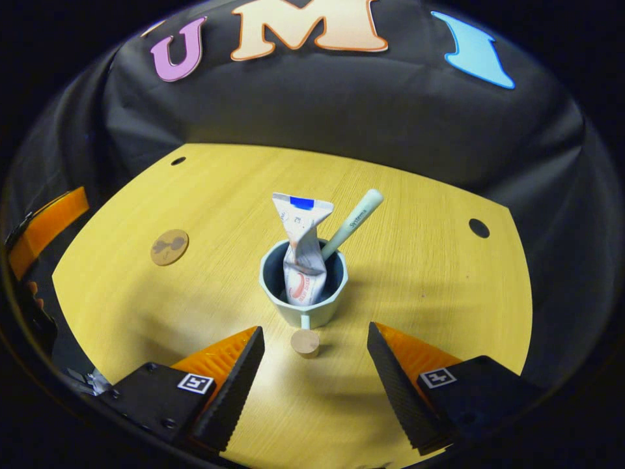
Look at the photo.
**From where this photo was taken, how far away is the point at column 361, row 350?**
8.1 inches

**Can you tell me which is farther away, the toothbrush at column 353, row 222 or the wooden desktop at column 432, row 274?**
the wooden desktop

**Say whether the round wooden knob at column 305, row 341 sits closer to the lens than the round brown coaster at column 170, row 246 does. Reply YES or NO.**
YES

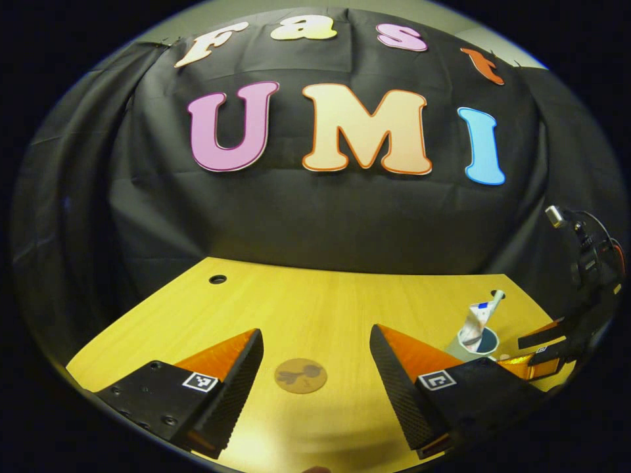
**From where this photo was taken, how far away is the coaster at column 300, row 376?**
11.0 inches

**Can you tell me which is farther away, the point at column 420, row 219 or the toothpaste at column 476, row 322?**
the point at column 420, row 219

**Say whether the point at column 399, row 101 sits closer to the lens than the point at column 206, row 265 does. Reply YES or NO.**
YES

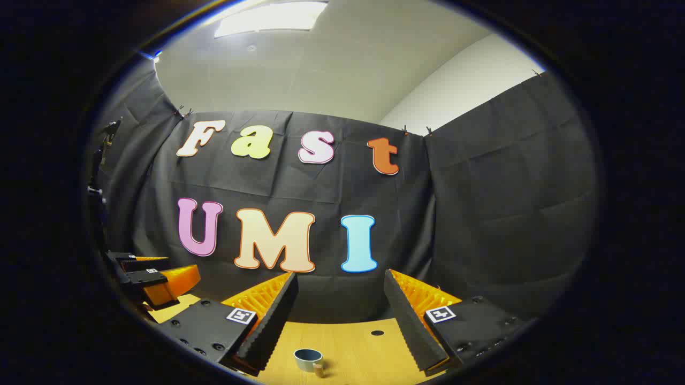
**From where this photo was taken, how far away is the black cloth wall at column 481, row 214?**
27.7 inches

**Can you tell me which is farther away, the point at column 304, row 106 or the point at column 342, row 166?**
the point at column 304, row 106

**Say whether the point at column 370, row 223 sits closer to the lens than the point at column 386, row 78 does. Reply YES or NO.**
YES

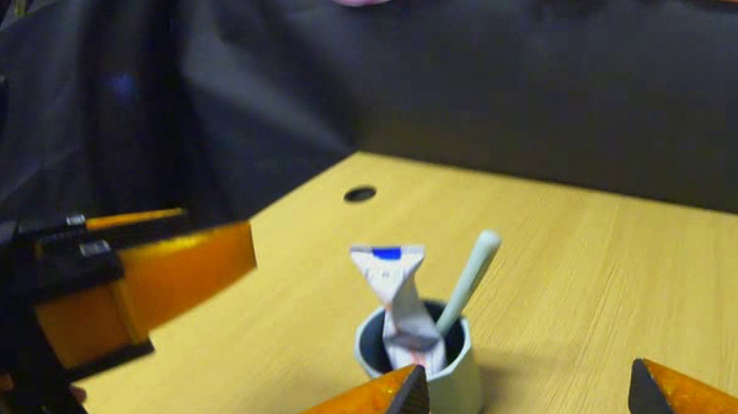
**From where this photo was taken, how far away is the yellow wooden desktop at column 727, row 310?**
12.1 inches

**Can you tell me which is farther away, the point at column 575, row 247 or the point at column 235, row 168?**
the point at column 235, row 168

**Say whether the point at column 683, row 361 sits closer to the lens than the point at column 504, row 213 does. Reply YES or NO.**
YES

